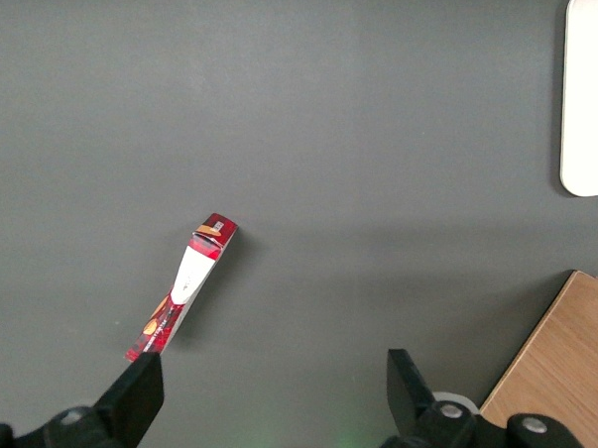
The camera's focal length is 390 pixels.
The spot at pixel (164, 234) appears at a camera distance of 57.4 centimetres.
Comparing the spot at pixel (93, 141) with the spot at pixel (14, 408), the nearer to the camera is the spot at pixel (93, 141).
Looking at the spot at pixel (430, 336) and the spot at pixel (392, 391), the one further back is the spot at pixel (430, 336).
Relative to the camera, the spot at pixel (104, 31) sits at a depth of 51.3 centimetres.
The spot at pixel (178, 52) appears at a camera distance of 51.4 centimetres.
